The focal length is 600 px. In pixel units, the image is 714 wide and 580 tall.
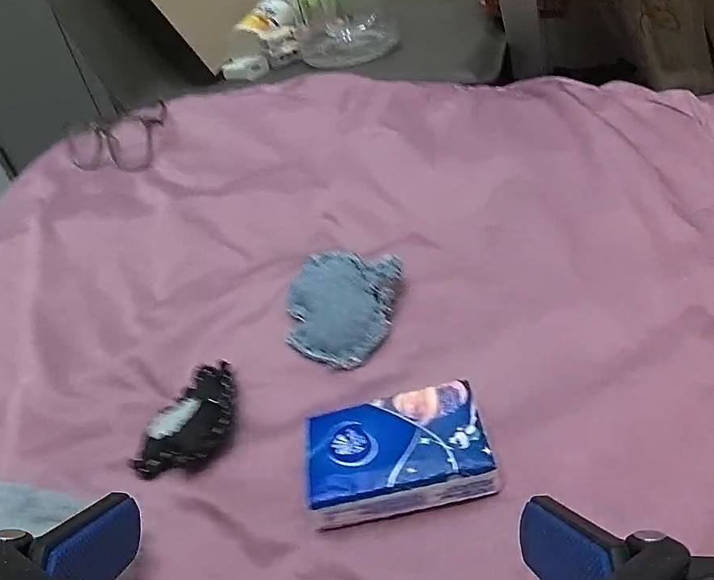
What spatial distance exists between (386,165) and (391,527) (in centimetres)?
25.8

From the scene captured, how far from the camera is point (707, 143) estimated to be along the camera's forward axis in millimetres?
354

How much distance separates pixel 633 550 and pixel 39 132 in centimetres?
164.4

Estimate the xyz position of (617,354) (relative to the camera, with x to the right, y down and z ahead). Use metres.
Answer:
(0.121, 0.028, 0.258)

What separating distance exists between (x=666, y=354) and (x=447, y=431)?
0.116 metres

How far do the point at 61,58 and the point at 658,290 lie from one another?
1.361 m

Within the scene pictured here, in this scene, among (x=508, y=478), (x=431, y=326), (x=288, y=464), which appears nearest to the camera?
(x=508, y=478)

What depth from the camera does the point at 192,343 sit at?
336mm

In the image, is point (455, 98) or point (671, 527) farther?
point (455, 98)

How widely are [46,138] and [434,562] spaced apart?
1.552 m

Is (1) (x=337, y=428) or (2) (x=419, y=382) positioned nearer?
(1) (x=337, y=428)

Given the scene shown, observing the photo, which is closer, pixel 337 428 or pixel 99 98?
pixel 337 428

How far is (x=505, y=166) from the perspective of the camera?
37.4cm

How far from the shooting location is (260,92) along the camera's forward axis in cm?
53.9

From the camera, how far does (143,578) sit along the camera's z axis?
22.8cm

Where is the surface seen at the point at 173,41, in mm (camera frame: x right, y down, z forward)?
(-231, -327, 700)

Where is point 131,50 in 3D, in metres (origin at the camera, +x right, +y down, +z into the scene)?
(-0.288, -0.321, 0.699)

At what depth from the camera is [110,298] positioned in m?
0.386

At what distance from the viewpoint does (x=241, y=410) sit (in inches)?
11.40

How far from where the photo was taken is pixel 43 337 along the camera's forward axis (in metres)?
0.371

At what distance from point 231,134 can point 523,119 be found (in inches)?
9.55

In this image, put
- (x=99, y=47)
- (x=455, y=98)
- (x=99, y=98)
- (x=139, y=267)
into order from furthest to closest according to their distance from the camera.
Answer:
(x=99, y=98), (x=99, y=47), (x=455, y=98), (x=139, y=267)

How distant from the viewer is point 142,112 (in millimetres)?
556
